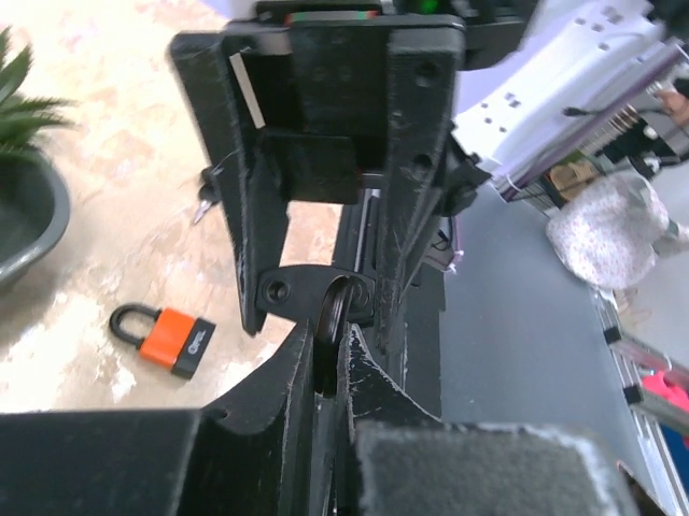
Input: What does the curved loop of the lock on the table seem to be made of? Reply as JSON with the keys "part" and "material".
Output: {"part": "curved loop of the lock", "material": "metal, possibly with a dark coating"}
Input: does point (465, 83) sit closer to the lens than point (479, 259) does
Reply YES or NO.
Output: YES
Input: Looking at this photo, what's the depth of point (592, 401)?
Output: 61 cm
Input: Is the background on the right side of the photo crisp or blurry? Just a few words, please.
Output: Somewhat blurry
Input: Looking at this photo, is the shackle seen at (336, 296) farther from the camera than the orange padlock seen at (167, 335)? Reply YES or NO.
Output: NO
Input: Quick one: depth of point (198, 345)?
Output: 31 cm
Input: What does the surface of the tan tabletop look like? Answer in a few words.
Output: Mottled, with lighter and darker patches
